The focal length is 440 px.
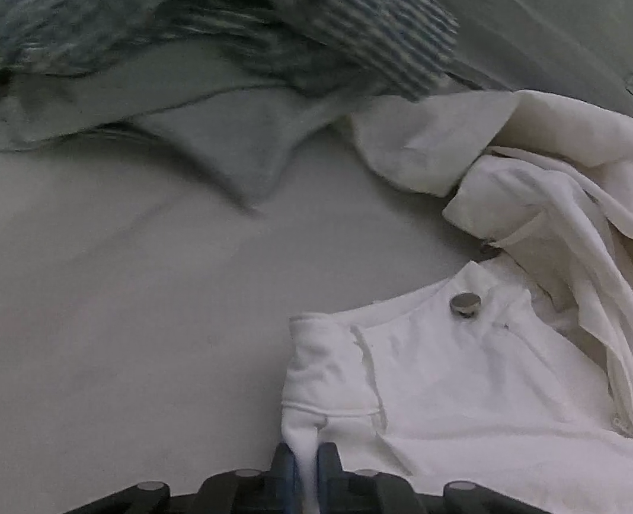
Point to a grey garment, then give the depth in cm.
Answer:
[57,322], 18.6 cm

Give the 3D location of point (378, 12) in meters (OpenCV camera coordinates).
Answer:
(0.039, -0.155, 0.245)

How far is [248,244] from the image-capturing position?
242 mm

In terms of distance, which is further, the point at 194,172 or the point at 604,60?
the point at 604,60

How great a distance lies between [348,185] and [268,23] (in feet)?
0.399

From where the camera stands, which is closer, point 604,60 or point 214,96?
point 214,96

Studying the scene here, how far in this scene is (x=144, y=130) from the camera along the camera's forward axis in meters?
0.253

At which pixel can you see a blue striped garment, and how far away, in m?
(164, 19), 0.238 m

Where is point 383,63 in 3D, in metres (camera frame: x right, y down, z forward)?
(0.043, -0.126, 0.264)

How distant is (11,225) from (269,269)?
157mm

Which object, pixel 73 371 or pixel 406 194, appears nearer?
pixel 73 371

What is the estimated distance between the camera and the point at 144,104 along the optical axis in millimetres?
247

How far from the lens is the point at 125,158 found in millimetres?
264

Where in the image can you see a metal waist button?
[464, 304]

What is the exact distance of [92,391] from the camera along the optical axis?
6.71 inches

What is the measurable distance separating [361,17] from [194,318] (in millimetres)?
200

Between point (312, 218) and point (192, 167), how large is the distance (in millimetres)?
83

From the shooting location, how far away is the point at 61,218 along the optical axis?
0.738ft

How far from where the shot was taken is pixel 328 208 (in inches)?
10.79

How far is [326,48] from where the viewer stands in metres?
0.272
